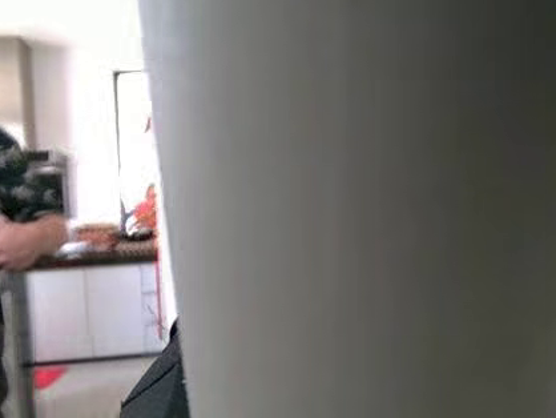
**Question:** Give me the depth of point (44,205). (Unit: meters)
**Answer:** ~1.240 meters

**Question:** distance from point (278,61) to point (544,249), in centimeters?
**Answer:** ~2.7 centimeters

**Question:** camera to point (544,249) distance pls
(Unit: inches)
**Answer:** ~1.8 inches

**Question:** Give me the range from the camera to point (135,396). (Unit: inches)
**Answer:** ~3.1 inches

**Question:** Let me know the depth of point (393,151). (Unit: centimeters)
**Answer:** ~4.3 centimeters

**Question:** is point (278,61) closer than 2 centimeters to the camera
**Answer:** No

